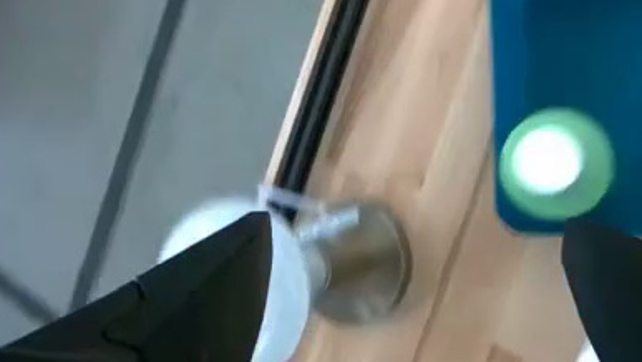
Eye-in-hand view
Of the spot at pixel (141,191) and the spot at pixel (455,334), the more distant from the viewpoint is the spot at pixel (141,191).
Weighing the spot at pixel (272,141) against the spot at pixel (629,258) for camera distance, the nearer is the spot at pixel (629,258).
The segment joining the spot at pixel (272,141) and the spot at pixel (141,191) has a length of 50.4 centimeters.
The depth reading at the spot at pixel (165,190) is 171.0 centimeters.
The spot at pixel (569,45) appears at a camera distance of 35.7 centimeters.
